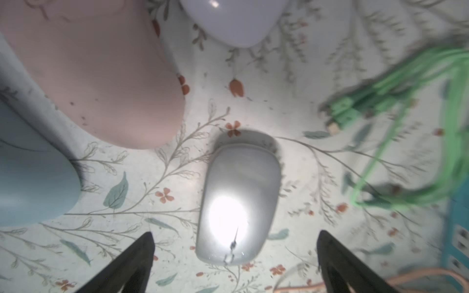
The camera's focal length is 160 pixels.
> As viewed from the wrist camera, by how much is the white mouse at (238,21) above or below the gripper's line? Round it.
A correction of 10 cm up.
> As viewed from the wrist camera, by how much is the pink mouse at (87,46) above or below the gripper's line? Round it.
A correction of 9 cm up.
> Is the pink mouse at (87,46) left or right of the robot hand?
Left.
> Along the approach direction, how far must the gripper still advance to reach the white mouse at (238,21)? Round it.
4 cm along the approach axis.
